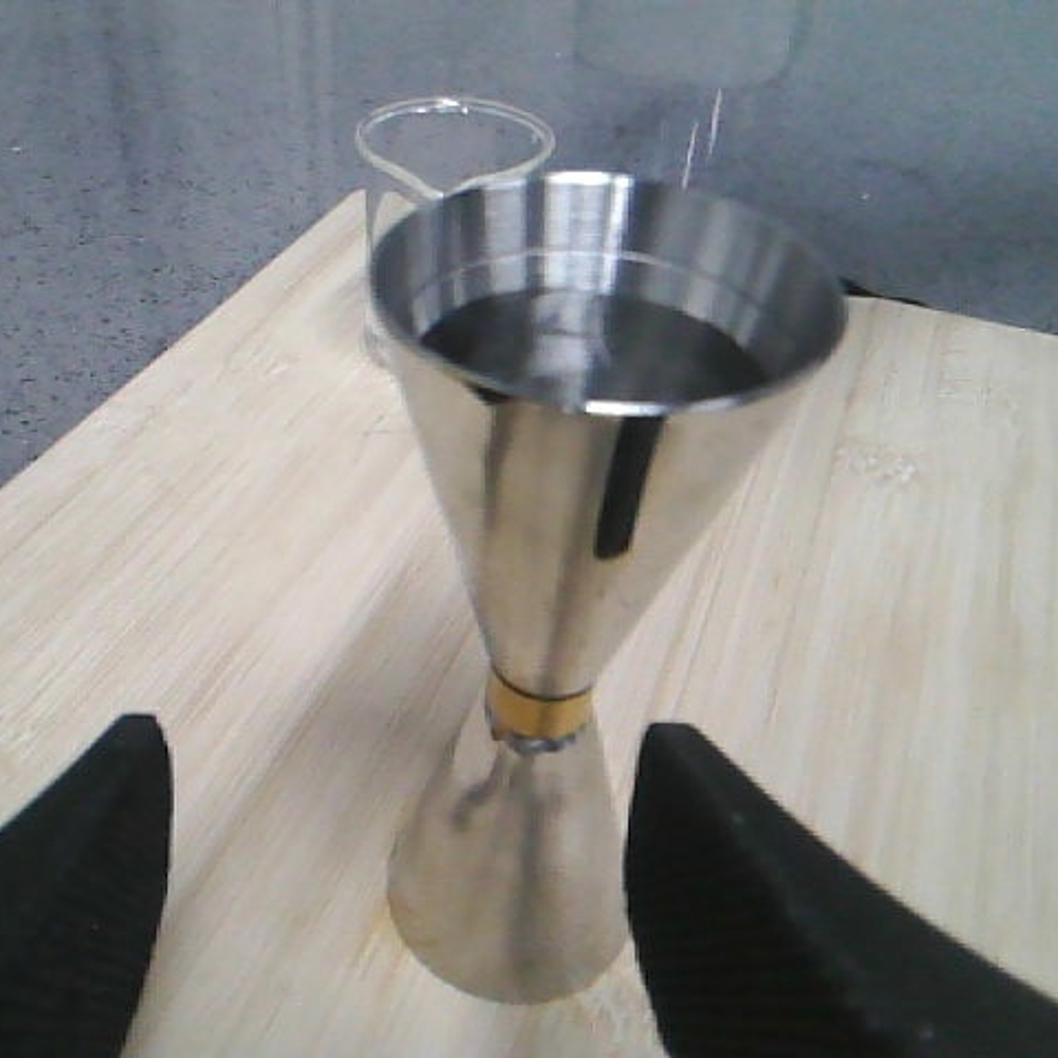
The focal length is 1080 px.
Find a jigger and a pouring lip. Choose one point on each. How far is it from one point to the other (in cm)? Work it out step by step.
Jigger: pixel (607, 336), depth ≈ 12.9 cm
Pouring lip: pixel (563, 177), depth ≈ 13.1 cm
Difference across the image ≈ 2.0 cm
Depth difference = 13.1 - 12.9 = 0.2 cm
Total distance = sqrt(difference across the image^2 + depth difference^2) = sqrt(2.0^2 + 0.2^2) = 2.0 cm
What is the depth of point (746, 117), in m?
0.49
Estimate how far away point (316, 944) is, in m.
0.18
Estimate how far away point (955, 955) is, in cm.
7.5
